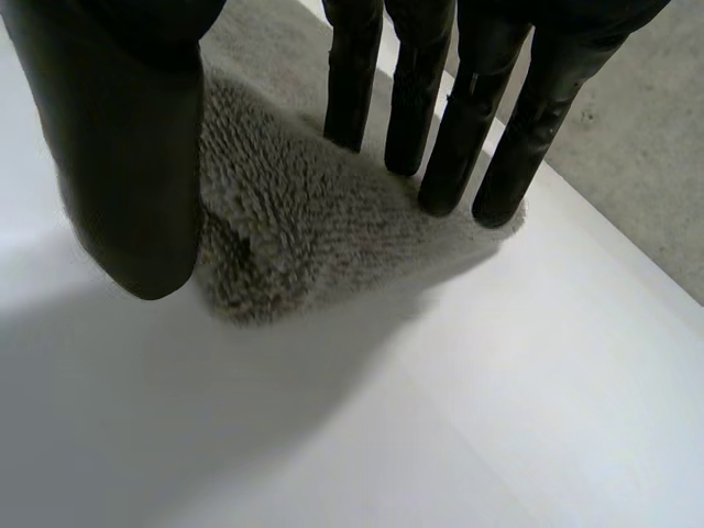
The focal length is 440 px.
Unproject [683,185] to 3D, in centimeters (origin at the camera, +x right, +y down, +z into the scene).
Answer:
(41.4, -9.3, 53.0)

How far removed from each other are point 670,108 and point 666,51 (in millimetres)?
66

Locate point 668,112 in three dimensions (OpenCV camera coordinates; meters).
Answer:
(0.388, -0.179, 0.520)

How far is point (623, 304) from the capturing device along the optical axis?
0.439 m

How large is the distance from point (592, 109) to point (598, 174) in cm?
8.5

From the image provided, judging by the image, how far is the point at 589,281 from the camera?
431 mm

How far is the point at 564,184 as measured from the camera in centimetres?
57.6

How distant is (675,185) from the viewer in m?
0.534

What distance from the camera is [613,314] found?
417 millimetres

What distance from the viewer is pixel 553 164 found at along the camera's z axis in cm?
60.1

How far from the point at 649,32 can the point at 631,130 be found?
111 millimetres

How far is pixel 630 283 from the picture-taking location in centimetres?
47.9

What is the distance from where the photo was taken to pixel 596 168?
1.889ft

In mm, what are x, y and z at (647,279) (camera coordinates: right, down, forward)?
(359, 23, 515)

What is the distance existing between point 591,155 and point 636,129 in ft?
0.188

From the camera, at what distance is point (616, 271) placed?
0.478 meters

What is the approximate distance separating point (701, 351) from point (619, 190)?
22.0 centimetres

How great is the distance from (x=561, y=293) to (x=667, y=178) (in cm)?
28.2
